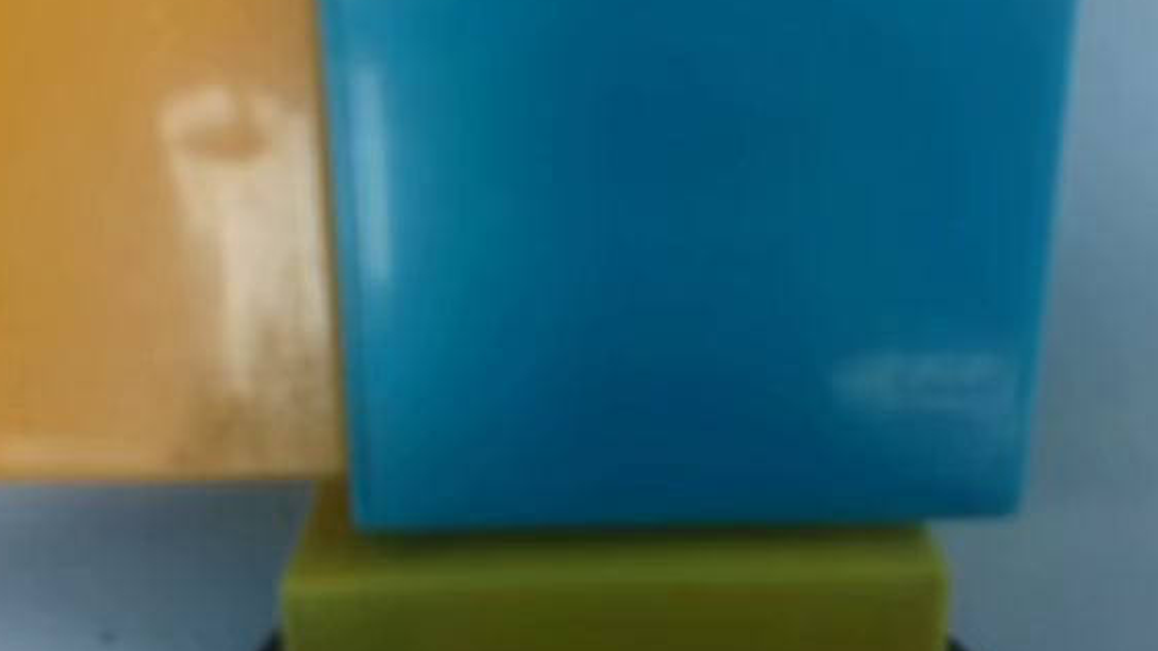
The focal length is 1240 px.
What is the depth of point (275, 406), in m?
0.09
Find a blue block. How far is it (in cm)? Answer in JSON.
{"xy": [697, 93], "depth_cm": 7.7}
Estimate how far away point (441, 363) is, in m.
0.08
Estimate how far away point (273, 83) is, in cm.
8.4
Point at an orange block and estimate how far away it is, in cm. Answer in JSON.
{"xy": [104, 237], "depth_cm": 8.7}
